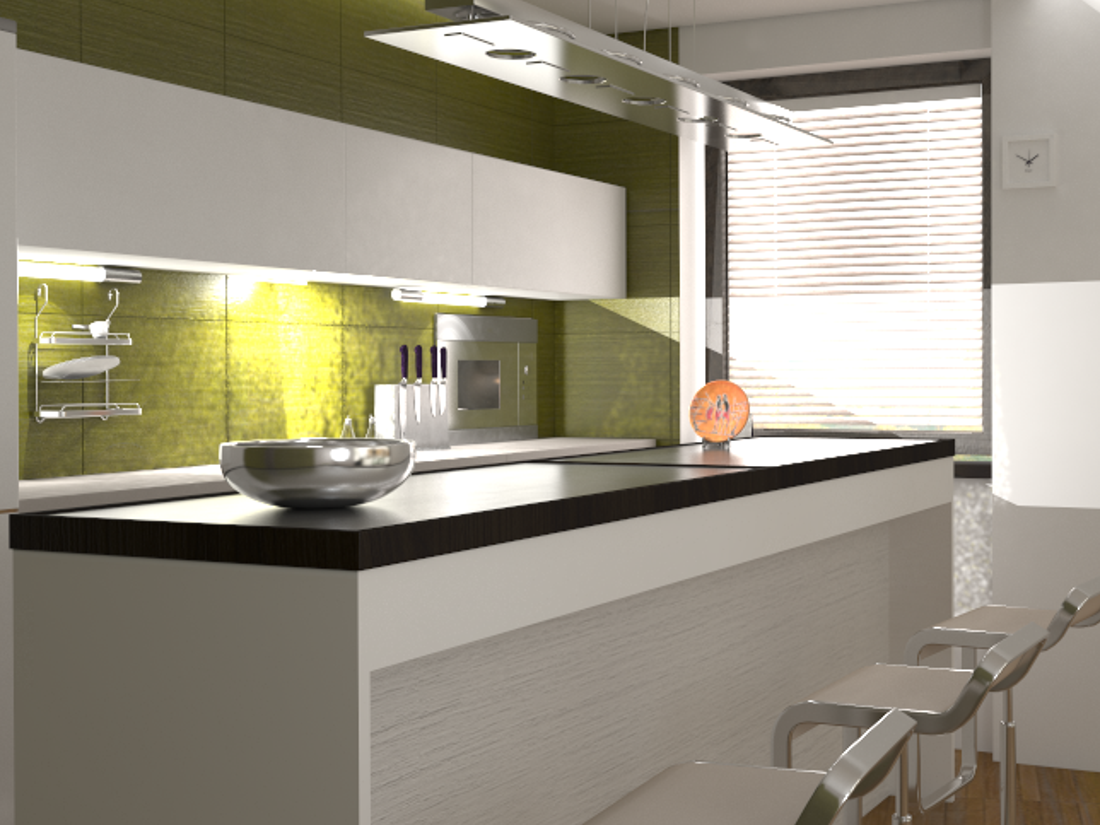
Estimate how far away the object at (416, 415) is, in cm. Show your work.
Edge pixels: (373, 416), (449, 416)
Physical size ≈ 25.1 cm
Size in the image = 449 − 373 = 76 px
Focal length ≈ 1510 px
Depth = focal length × physical size / size in the image = 1510 × 25.1 / 76 = 498.7 cm
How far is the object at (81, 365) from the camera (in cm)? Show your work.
Edge pixels: (42, 373), (120, 361)
Physical size ≈ 19.6 cm
Size in the image = √((120 − 42)² + (373 − 361)²) = 79 px
Depth = focal length × physical size / size in the image = 1510 × 19.6 / 79 = 374.6 cm
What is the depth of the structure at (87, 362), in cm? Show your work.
Edge pixels: (43, 283), (43, 422)
Physical size ≈ 35.3 cm
Size in the image = 422 − 283 = 139 px
Depth = focal length × physical size / size in the image = 1510 × 35.3 / 139 = 383.5 cm
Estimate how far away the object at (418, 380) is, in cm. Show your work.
Edge pixels: (420, 344), (417, 422)
Physical size ≈ 25.6 cm
Size in the image = √((420 − 417)² + (422 − 344)²) = 78 px
Depth = focal length × physical size / size in the image = 1510 × 25.6 / 78 = 495.6 cm
